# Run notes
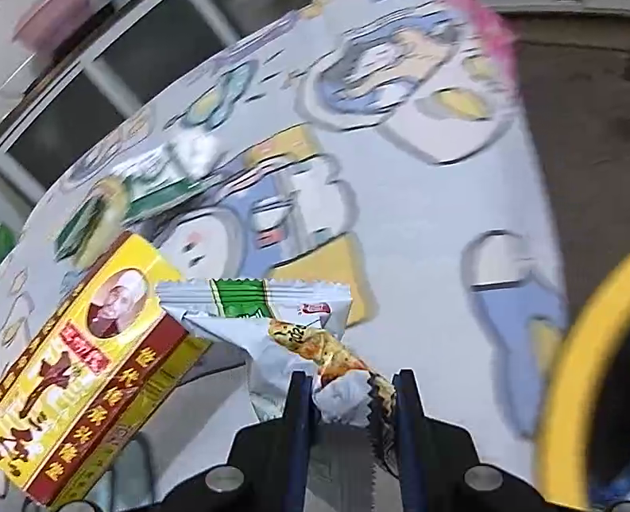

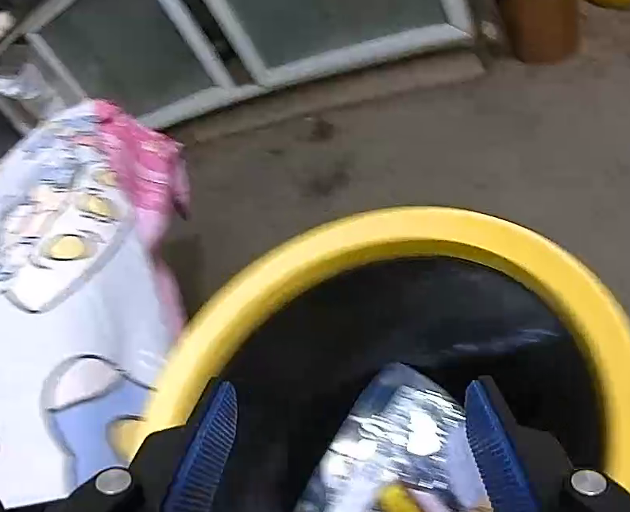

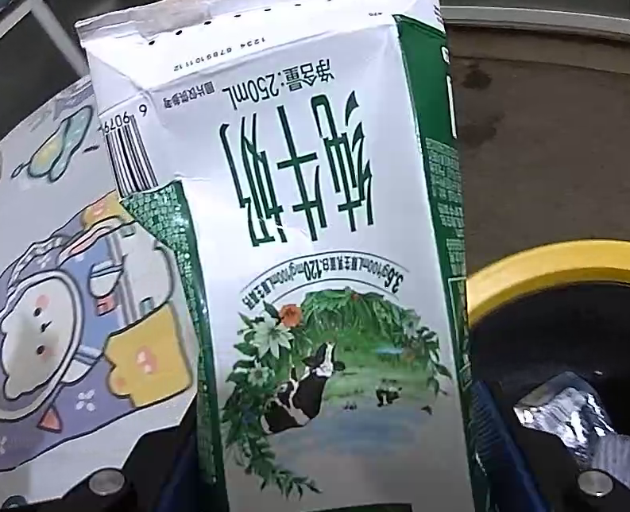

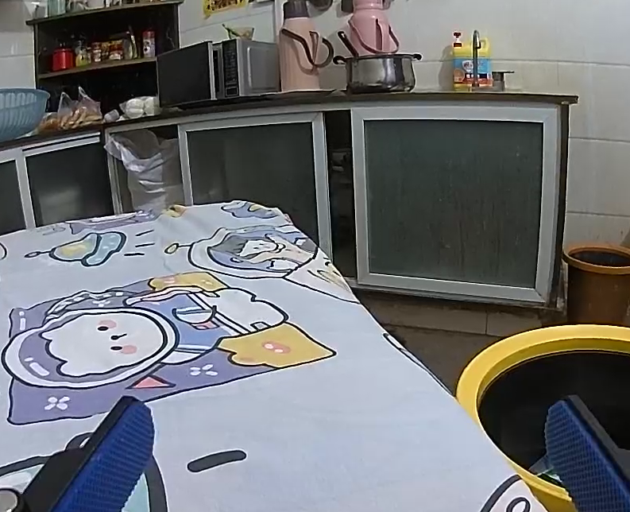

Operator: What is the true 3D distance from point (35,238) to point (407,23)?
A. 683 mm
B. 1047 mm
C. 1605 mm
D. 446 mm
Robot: C. 1605 mm
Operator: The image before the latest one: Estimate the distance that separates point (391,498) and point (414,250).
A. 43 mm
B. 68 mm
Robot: A. 43 mm
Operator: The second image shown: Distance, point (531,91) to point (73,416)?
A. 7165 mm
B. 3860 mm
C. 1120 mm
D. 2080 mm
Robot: C. 1120 mm
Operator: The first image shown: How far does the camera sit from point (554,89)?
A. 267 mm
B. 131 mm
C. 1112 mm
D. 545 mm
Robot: C. 1112 mm
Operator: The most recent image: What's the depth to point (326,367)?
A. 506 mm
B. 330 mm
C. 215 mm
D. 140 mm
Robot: B. 330 mm
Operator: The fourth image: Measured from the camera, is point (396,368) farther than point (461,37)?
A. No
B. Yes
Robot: A. No
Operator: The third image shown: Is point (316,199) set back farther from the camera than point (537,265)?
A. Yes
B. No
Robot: B. No
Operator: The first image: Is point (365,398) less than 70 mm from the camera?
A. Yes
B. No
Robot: B. No
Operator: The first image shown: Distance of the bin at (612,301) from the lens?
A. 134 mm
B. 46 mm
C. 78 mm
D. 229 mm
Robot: D. 229 mm
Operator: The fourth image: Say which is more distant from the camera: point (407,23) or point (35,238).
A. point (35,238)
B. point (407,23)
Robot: B. point (407,23)
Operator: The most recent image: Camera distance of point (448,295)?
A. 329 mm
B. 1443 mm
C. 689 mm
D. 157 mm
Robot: B. 1443 mm
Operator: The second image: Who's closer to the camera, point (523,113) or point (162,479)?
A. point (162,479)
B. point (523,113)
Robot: A. point (162,479)
